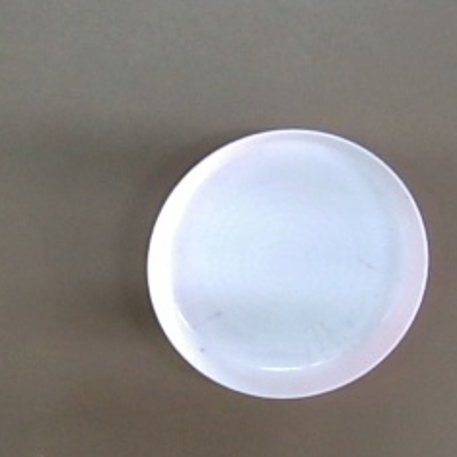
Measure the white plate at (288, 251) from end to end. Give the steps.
Actual span: about 18.4 cm
Endpoints: (148, 264), (426, 264)
Span in the image = 426 - 148 = 278 px
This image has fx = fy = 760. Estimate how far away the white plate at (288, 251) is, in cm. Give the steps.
Depth = focal length * actual span / span in the image = 760 * 18.4 / 278 = 50.3 cm
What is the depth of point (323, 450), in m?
0.560
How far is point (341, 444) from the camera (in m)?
0.559
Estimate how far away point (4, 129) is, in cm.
48.3
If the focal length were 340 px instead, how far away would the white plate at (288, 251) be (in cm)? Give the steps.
Depth = focal length * actual span / span in the image = 340 * 18.4 / 278 = 22.5 cm
